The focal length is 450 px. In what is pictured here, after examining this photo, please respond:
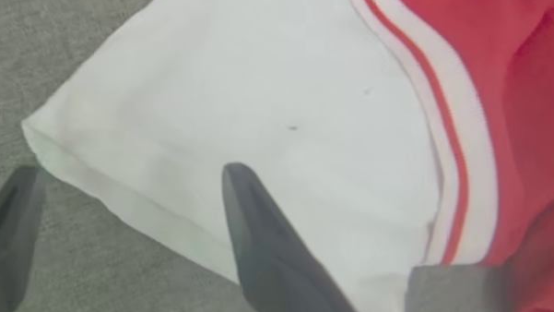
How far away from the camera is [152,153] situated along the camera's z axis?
133 millimetres

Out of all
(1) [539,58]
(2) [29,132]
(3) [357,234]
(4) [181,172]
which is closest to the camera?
(2) [29,132]

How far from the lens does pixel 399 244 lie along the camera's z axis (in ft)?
0.56

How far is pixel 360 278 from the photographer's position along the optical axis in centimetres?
16.6

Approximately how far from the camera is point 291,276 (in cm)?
7.7

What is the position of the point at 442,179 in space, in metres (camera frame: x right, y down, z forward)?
(0.054, 0.008, 0.173)

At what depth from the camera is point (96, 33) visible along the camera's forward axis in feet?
0.41

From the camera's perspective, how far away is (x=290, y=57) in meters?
0.16

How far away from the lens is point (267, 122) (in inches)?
6.05

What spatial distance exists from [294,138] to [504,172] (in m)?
0.07

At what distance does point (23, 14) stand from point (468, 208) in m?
0.16

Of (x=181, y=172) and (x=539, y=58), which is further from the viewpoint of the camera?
(x=539, y=58)

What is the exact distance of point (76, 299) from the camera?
12.3 cm

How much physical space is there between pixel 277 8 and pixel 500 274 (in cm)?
14.9

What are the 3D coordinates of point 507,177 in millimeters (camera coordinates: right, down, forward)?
(77, 7, 179)

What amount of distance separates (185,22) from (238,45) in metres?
0.02

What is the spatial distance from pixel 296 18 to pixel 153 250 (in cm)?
9.0

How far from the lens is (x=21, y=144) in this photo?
0.12 meters

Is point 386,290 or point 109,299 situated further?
point 386,290

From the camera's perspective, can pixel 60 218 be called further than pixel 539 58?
No

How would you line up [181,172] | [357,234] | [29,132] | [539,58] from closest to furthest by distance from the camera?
[29,132]
[181,172]
[357,234]
[539,58]

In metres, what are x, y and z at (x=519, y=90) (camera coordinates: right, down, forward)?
(0.083, -0.023, 0.184)
